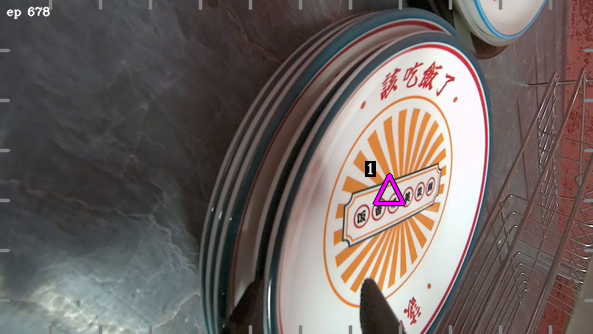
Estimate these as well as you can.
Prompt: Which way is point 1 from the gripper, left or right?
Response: right

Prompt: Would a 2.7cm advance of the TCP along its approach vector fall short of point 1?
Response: Yes.

